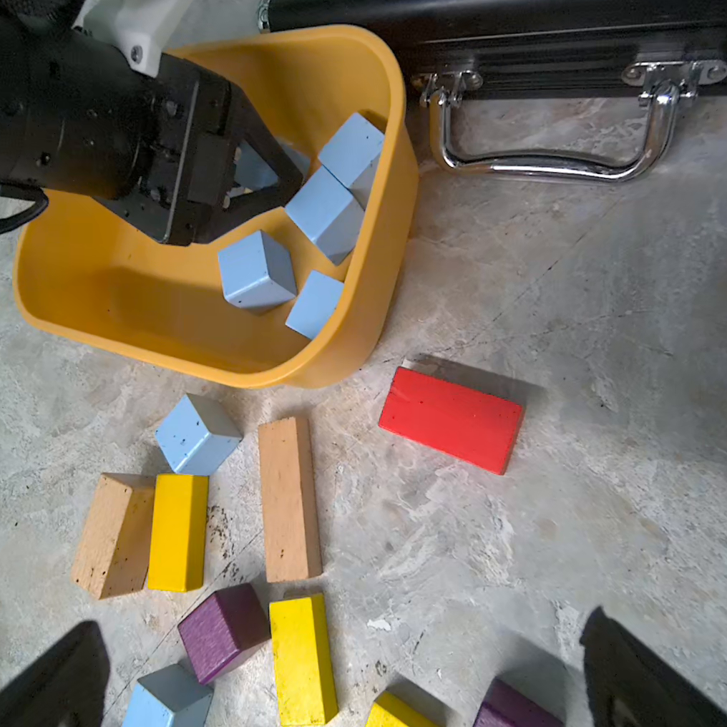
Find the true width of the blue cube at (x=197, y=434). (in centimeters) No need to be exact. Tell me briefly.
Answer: Width-wise, the blue cube at (x=197, y=434) comes in at 4 centimeters.
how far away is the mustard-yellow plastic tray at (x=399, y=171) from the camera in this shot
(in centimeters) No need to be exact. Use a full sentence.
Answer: The distance from the camera to the mustard-yellow plastic tray at (x=399, y=171) is 21 centimeters.
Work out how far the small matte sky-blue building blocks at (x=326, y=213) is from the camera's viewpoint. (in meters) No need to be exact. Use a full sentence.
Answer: Seen from the camera, the small matte sky-blue building blocks at (x=326, y=213) lies at a depth of 0.25 meters.
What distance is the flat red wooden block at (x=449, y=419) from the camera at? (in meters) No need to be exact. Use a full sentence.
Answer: The range from the camera to the flat red wooden block at (x=449, y=419) is 0.22 meters.
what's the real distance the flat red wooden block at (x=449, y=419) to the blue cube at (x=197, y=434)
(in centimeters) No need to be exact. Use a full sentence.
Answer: In the real scene, the flat red wooden block at (x=449, y=419) and the blue cube at (x=197, y=434) are separated by 13 centimeters, point to point.
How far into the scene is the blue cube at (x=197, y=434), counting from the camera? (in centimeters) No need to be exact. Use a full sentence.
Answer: Looking through the camera, the blue cube at (x=197, y=434) is about 26 centimeters away.
